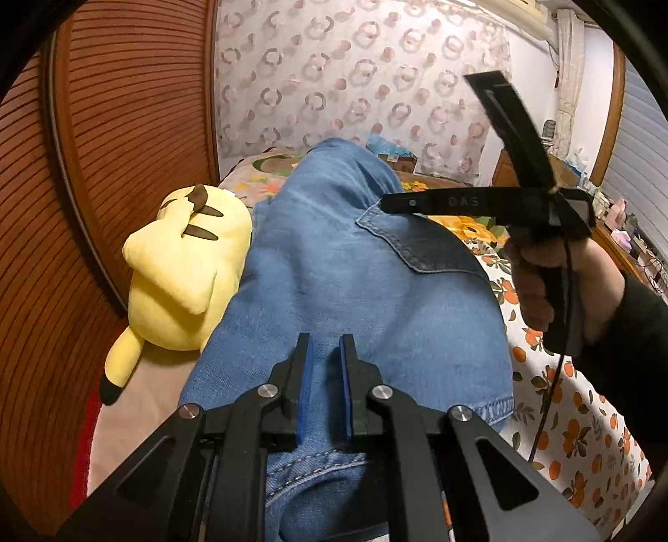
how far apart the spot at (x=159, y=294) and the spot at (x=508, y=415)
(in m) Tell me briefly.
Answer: The estimated distance from the spot at (x=508, y=415) to the spot at (x=159, y=294) is 0.420m.
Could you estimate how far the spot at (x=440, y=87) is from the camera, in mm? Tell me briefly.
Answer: From the viewpoint of this photo, the spot at (x=440, y=87) is 1315mm away.
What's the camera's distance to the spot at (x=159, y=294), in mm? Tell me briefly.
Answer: The camera sees the spot at (x=159, y=294) at a depth of 331mm.
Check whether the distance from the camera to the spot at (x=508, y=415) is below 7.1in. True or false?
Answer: True.
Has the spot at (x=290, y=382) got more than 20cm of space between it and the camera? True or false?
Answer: False.
